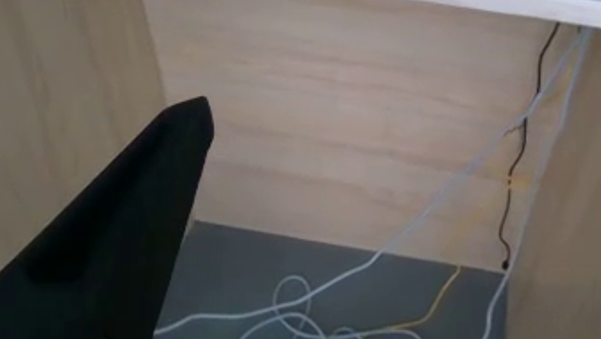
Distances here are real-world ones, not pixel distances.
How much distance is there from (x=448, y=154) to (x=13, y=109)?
0.663m

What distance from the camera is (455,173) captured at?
105.9cm

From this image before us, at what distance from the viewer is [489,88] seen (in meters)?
0.915

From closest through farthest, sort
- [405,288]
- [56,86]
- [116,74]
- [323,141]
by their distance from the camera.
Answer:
1. [56,86]
2. [116,74]
3. [323,141]
4. [405,288]

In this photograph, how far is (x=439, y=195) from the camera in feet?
3.618

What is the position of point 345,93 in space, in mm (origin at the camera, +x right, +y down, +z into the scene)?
(80, -128, 1003)

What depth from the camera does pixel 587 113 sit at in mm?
756

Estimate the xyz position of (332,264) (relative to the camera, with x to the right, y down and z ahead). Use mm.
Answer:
(74, 202, 1261)

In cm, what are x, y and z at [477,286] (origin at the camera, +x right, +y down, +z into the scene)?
(36.8, 24.4, 119.3)

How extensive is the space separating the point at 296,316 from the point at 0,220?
1.900ft

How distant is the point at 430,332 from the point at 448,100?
1.558 feet

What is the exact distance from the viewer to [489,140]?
38.64 inches

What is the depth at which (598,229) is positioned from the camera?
0.663 m

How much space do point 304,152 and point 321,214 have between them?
0.176 meters

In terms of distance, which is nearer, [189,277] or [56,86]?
[56,86]

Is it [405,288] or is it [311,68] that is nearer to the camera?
[311,68]

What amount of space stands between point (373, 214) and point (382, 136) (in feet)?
0.705

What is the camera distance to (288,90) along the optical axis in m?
1.028

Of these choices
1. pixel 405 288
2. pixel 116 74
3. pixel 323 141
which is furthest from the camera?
pixel 405 288

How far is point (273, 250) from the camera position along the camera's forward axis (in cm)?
129.5

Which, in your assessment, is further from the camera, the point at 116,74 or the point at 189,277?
the point at 189,277

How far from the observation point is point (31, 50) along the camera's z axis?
783mm

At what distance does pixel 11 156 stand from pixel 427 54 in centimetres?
58.4
